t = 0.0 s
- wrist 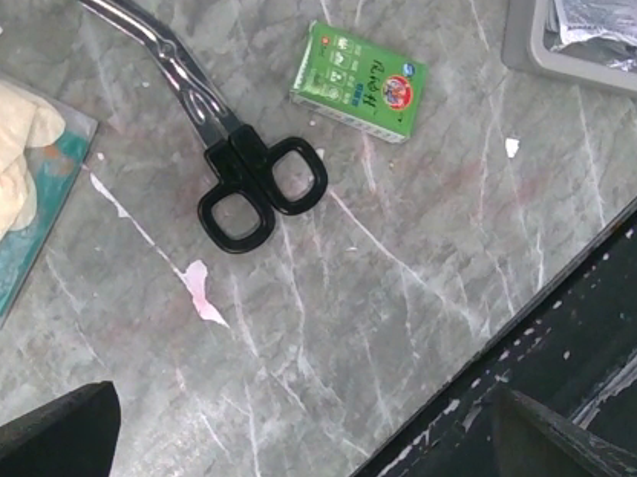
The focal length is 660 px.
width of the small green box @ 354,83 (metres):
0.037
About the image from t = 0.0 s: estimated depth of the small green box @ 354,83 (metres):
0.290
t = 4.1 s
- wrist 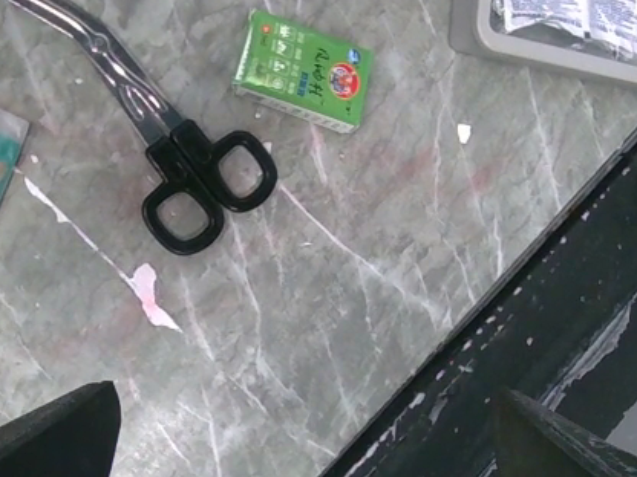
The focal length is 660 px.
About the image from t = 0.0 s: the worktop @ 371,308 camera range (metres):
0.330
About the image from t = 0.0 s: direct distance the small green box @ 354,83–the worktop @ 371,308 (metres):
0.106
